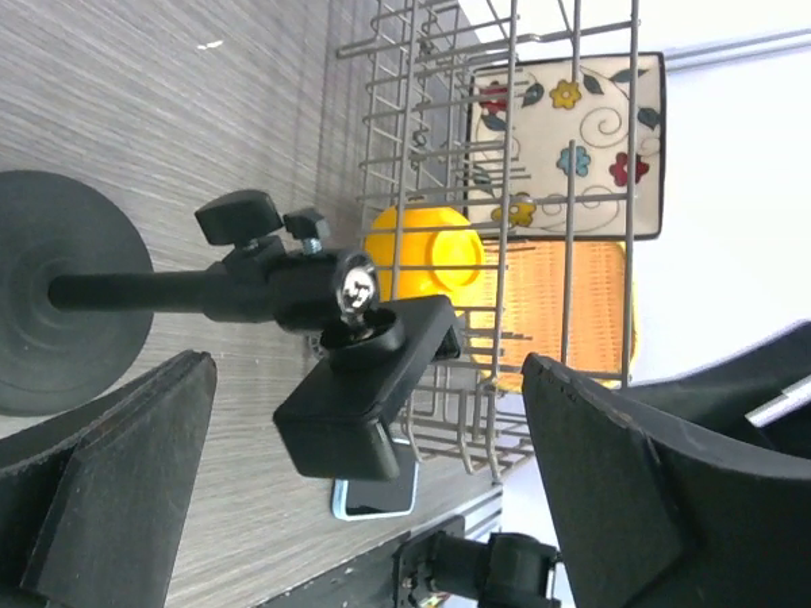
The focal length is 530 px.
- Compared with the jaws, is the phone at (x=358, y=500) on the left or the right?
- Left.
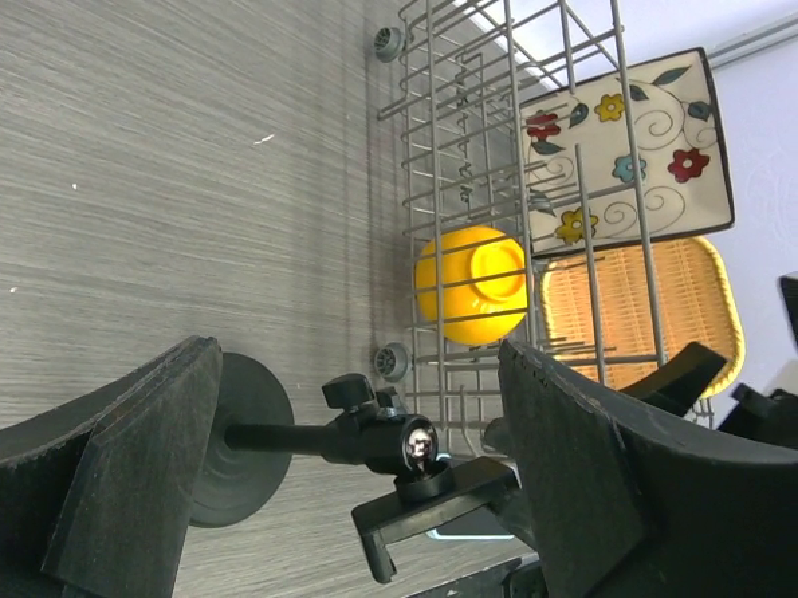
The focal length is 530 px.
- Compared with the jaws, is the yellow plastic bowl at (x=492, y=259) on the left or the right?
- Right.
